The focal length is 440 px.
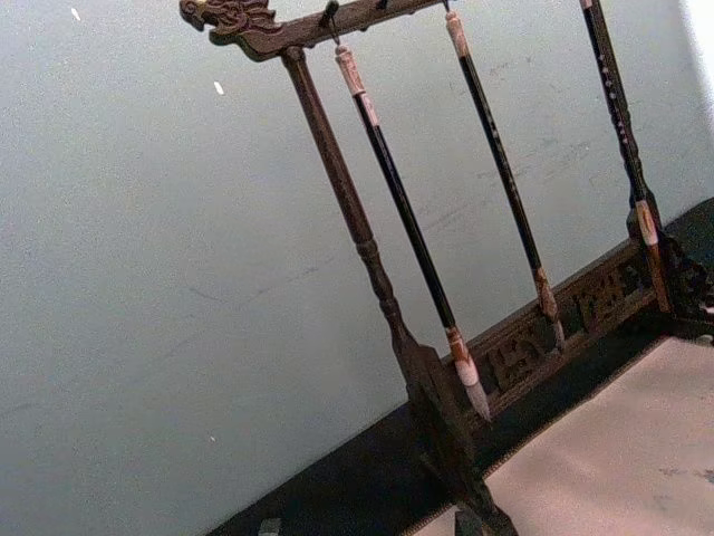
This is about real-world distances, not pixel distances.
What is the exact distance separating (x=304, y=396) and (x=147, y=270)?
7.54 inches

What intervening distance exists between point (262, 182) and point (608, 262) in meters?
0.296

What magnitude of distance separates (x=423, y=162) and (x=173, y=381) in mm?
312

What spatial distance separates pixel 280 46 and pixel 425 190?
0.239m

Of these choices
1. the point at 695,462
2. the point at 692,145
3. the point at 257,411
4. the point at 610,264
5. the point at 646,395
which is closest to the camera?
the point at 695,462

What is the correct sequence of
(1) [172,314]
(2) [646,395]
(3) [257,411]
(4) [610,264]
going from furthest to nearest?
(3) [257,411] → (1) [172,314] → (4) [610,264] → (2) [646,395]

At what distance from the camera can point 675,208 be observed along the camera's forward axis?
567 mm

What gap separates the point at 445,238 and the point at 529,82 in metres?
0.185

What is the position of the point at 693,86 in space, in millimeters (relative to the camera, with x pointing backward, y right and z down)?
(-536, 412, -215)

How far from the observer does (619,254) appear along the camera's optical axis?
0.355 metres

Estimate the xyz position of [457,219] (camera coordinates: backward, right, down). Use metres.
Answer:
(-0.461, 0.104, -0.044)

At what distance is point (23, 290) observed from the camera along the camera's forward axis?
1.120 feet

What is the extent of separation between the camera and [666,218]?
0.570m

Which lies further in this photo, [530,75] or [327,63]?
[530,75]

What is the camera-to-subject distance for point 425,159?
0.435 meters

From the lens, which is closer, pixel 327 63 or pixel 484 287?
pixel 327 63

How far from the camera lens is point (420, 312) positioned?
0.468 metres

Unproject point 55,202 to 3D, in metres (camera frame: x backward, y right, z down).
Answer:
(-0.336, -0.234, -0.045)

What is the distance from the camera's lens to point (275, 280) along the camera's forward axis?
409 mm

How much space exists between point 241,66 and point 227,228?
5.33 inches

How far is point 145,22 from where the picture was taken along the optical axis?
13.06 inches

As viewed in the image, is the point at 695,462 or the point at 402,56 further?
the point at 402,56

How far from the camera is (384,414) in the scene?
478 mm
